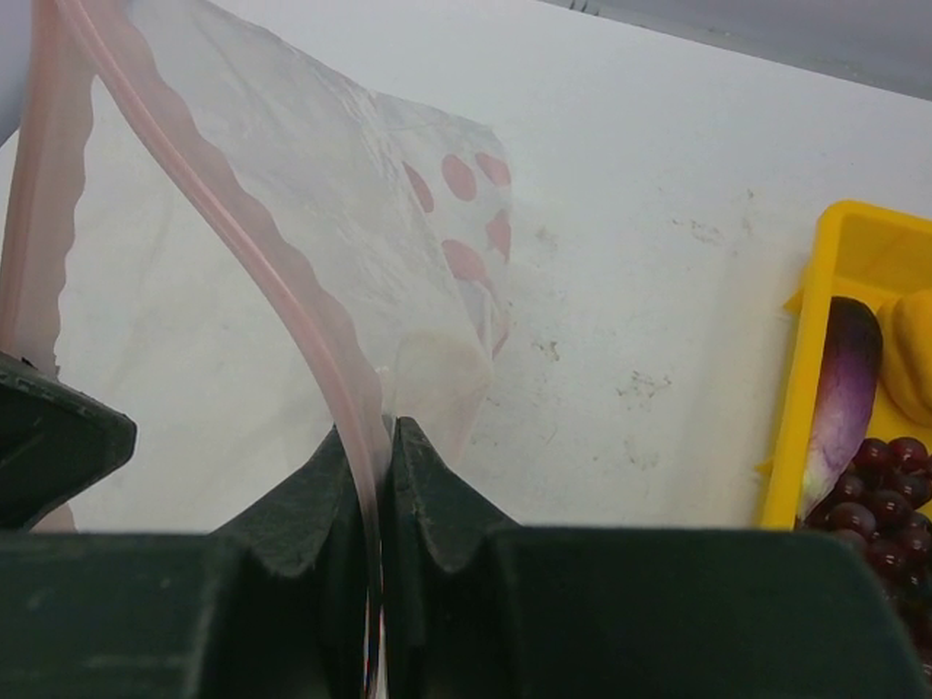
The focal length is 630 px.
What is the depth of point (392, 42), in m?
0.596
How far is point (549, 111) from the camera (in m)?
0.546
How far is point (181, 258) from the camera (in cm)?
50.3
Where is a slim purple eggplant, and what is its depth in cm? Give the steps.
Pixel: (854, 334)
Opposite edges: (815, 407), (871, 415)
Size in the image = √((871 - 815)² + (415 - 407)²) = 57 px
Real size ≈ 3.3 cm
Depth = focal length × real size / size in the image = 630 × 3.3 / 57 = 36.5 cm
